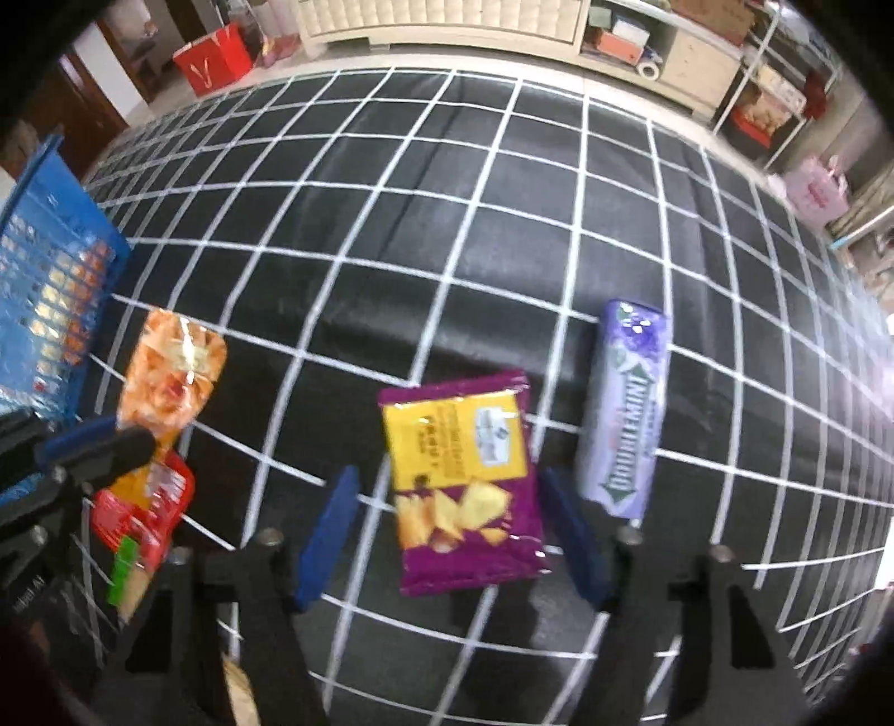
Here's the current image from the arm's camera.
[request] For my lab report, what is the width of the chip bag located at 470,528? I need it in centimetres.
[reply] roughly 4.9 cm
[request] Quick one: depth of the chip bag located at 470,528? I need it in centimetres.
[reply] roughly 11.0 cm
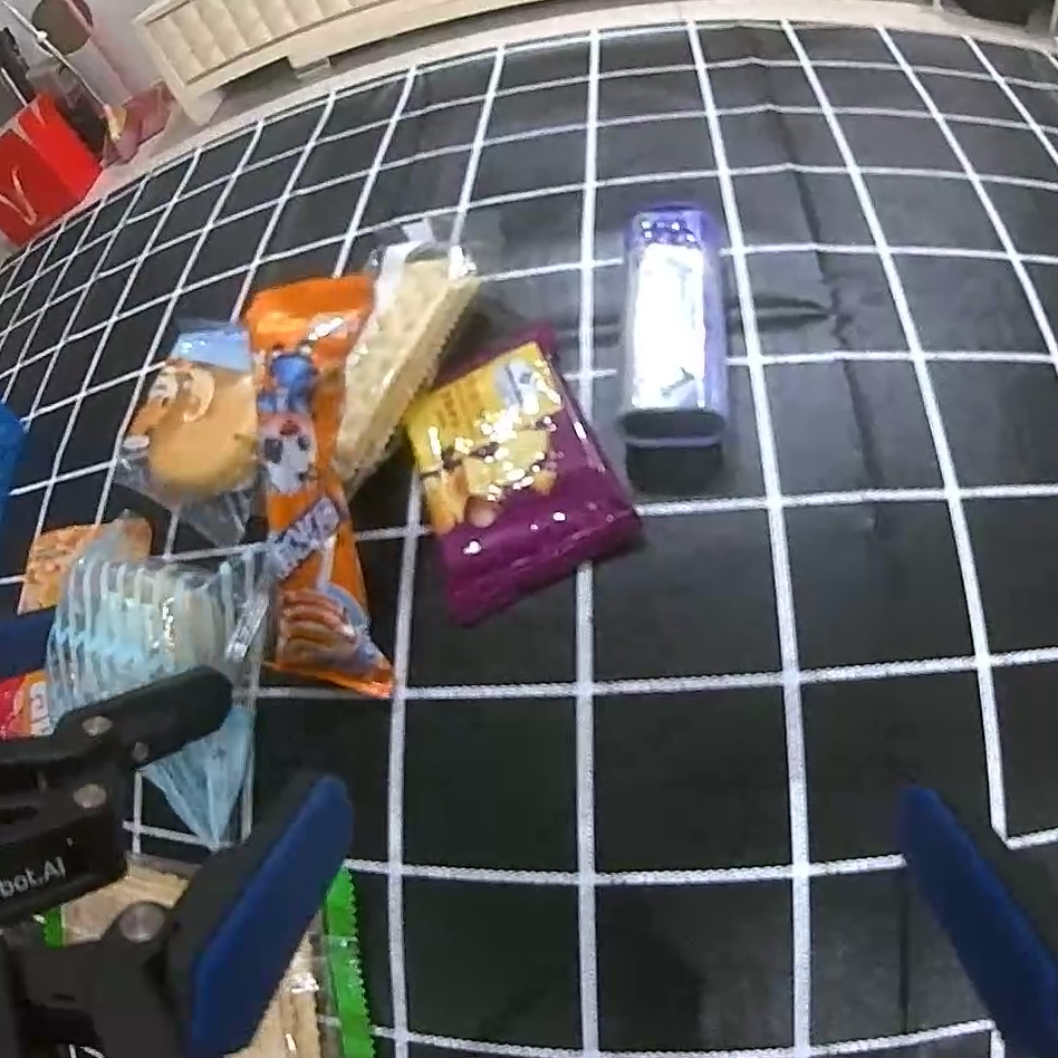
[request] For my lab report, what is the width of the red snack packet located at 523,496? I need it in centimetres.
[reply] roughly 4.9 cm
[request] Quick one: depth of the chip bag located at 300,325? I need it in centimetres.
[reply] roughly 15.2 cm
